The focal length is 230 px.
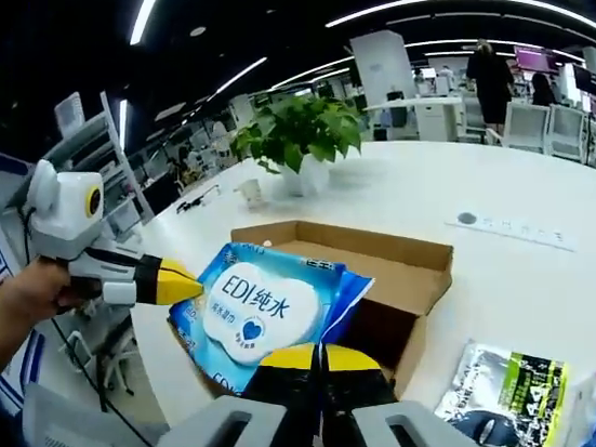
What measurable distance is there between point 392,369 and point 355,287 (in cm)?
15.5

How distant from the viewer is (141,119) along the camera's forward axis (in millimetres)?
4274

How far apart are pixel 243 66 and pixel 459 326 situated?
6088mm

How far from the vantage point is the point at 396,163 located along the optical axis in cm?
70.6

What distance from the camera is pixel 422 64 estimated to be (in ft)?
13.399

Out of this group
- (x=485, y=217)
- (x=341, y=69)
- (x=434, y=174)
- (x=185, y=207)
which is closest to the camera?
(x=485, y=217)

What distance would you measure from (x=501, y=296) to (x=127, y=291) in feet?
1.366

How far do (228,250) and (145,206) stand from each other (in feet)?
6.757

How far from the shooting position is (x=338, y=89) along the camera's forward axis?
17.013 ft

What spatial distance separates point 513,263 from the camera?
232 millimetres

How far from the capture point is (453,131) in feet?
8.311

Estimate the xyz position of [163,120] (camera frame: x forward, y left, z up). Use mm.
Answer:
(4940, 3640, 2779)

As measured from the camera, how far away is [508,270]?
0.747 feet

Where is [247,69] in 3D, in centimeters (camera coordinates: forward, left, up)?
(463.9, 133.0, 379.4)

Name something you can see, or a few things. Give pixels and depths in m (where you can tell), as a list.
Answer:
- counter (524, 283)
- wipes pack (259, 305): 0.149 m
- shoe box (394, 273): 0.287 m

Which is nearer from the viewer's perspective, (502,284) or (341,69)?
(502,284)

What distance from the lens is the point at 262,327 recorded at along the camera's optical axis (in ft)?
0.445

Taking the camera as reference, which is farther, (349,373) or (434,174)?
(434,174)
